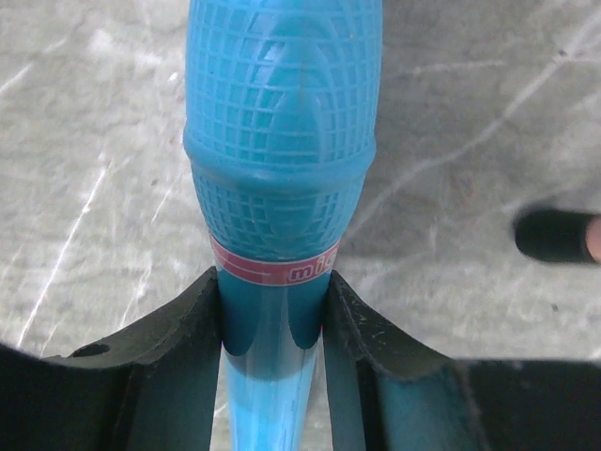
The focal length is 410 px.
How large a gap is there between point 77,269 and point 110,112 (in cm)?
7.6

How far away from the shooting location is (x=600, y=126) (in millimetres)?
133

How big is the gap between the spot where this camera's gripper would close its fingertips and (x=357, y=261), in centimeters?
3.6

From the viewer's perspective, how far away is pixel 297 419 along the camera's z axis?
15.3 centimetres

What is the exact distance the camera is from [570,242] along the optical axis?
0.427ft

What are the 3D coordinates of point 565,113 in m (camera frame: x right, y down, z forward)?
(0.086, -0.036, 0.131)

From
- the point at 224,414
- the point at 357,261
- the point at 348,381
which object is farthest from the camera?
the point at 224,414

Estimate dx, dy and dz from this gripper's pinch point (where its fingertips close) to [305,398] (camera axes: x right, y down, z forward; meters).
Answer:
(0.010, 0.047, 0.003)

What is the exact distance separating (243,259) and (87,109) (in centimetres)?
8.6

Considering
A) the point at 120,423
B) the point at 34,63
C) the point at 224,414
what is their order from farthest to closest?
the point at 224,414, the point at 34,63, the point at 120,423

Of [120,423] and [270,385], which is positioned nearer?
[120,423]

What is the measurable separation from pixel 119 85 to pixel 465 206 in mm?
128

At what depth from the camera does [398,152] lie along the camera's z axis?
141 mm

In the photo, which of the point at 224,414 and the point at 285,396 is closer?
the point at 285,396

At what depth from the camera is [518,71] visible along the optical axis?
4.95 inches

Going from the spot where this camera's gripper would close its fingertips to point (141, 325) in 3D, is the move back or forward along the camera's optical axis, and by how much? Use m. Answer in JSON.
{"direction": "back", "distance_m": 0.059}

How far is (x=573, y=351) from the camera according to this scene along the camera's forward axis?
0.184 metres

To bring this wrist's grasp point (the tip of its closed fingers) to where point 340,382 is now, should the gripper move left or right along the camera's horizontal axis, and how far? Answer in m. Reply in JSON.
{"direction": "right", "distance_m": 0.018}

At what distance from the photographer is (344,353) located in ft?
0.290

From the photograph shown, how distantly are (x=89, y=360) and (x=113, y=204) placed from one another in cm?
10.5

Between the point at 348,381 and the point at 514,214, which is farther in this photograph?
the point at 514,214

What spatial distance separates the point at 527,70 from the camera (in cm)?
12.5

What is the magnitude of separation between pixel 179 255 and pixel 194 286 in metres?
0.053

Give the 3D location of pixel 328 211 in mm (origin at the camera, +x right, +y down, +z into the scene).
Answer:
(6, -3, 91)

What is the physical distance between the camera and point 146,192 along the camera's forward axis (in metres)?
0.154

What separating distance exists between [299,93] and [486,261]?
122 millimetres

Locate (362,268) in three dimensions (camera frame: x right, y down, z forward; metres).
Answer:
(0.025, 0.017, 0.167)
